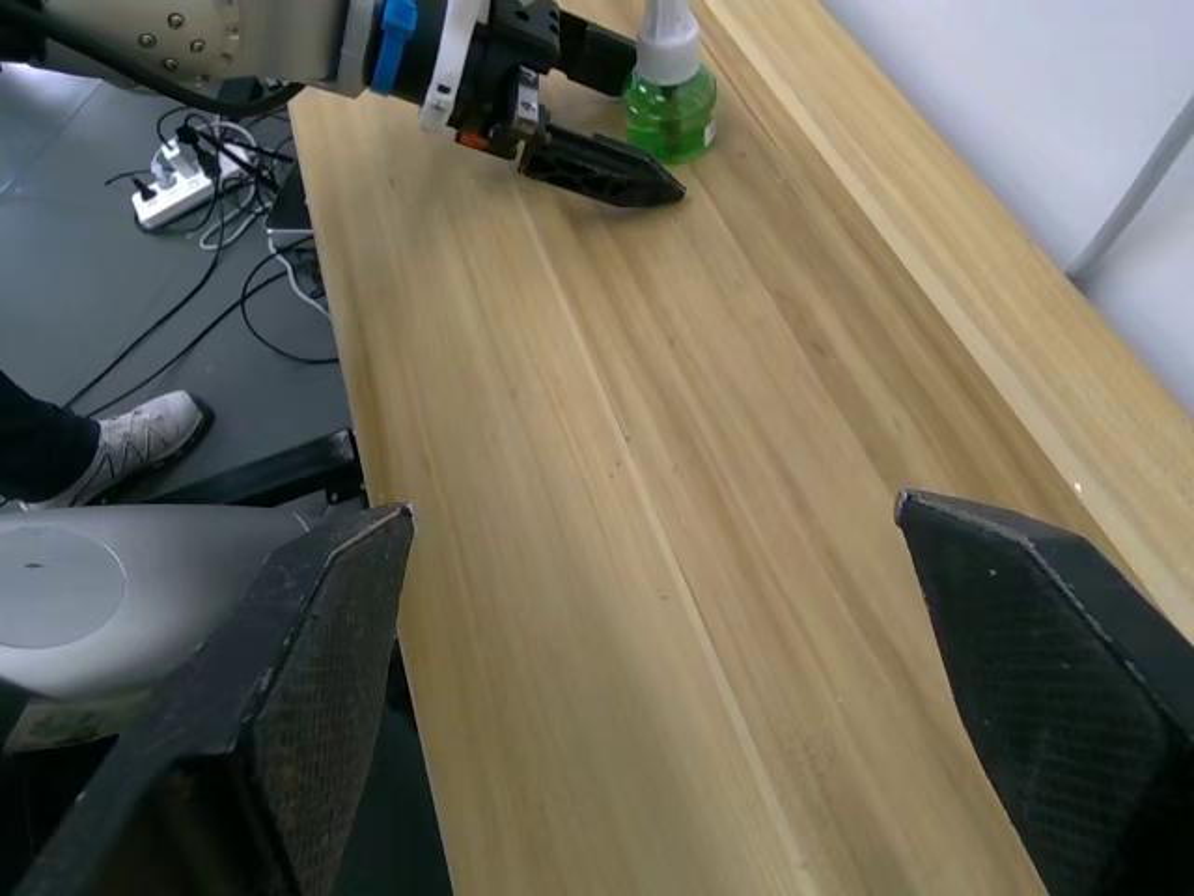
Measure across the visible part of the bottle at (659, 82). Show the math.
Real size ≈ 3.9 cm
Edges: (629, 82), (715, 82)
Size in pixels = 715 - 629 = 86 px
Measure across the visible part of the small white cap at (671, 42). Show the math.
Real size ≈ 2.6 cm
Edges: (638, 42), (698, 42)
Size in pixels = 698 - 638 = 60 px
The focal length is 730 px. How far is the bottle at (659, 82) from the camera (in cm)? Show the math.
Distance = focal length · real size / size in pixels = 730 · 3.9 / 86 = 33.1 cm
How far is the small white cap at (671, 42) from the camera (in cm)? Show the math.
Distance = focal length · real size / size in pixels = 730 · 2.6 / 60 = 31.6 cm
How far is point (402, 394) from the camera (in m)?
0.304
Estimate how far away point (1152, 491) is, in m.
0.254
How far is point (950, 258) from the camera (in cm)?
30.8
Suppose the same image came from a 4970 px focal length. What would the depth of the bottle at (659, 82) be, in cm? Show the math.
Distance = focal length · real size / size in pixels = 4970 · 3.9 / 86 = 225.4 cm
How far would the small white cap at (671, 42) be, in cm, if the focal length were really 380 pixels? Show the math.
Distance = focal length · real size / size in pixels = 380 · 2.6 / 60 = 16.5 cm
